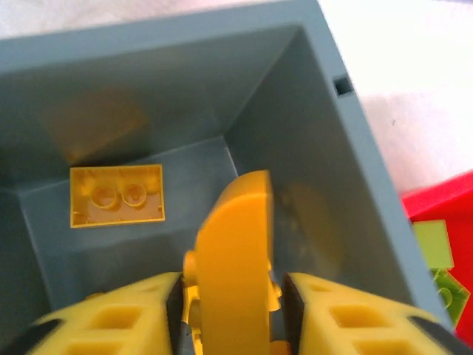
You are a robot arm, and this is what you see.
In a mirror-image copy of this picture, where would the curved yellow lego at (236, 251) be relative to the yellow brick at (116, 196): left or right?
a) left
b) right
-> a
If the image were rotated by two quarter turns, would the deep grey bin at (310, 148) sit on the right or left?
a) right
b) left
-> b
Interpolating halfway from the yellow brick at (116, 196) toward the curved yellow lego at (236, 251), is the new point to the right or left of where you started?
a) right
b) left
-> a
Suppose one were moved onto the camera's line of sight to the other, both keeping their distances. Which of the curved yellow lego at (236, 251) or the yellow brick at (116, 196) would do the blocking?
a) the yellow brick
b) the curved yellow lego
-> b
